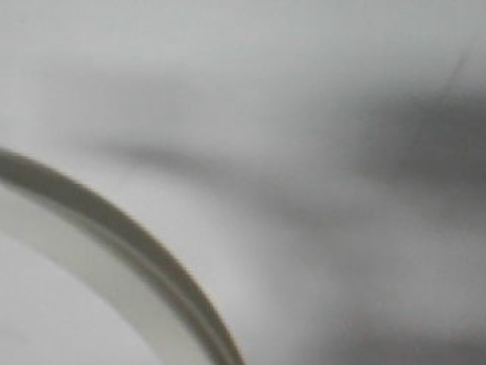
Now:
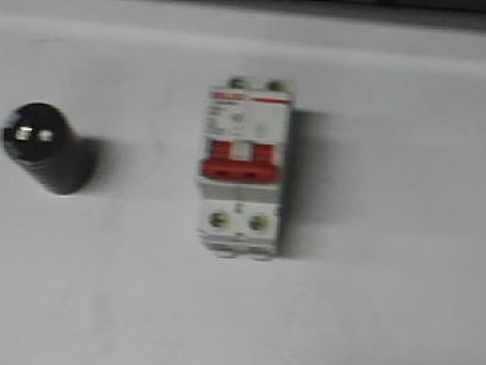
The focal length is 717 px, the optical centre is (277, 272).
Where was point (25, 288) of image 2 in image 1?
[379, 43]
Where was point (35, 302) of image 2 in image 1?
[405, 76]
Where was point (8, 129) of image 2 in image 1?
out of view
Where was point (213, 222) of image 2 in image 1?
out of view
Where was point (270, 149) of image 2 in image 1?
out of view
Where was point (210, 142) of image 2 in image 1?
out of view
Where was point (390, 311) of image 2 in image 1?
out of view
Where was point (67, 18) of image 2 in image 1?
out of view
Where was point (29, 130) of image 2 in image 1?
out of view
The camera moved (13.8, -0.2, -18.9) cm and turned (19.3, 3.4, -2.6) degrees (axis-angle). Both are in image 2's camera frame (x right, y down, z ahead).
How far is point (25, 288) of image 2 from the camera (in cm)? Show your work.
Same point in image 1: (379, 43)
Lens distortion: small
With the camera's turn undone = (379, 43) rotated by (-19.3, -3.4, 2.6) degrees = (336, 296)
Parallax in x = 336 - 25 = 311 px
Pixels from centre = 336 - 277 = 59 px
Depth = (focal length * move right - pixels from centre * move ahead) / parallax = (717 * 13.8 - 59 * (-18.9)) / 311 = (9894.6 - (-1115.1)) / 311 = 11009.7 / 311 = 35.4 cm
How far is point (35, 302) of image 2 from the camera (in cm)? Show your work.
Same point in image 1: (405, 76)
Lens distortion: small
With the camera's turn undone = (405, 76) rotated by (-19.3, -3.4, 2.6) degrees = (361, 328)
Parallax in x = 361 - 35 = 326 px
Pixels from centre = 361 - 277 = 84 px
Depth = (focal length * move right - pixels from centre * move ahead) / parallax = (717 * 13.8 - 84 * (-18.9)) / 326 = (9894.6 - (-1587.6)) / 326 = 11482.2 / 326 = 35.2 cm
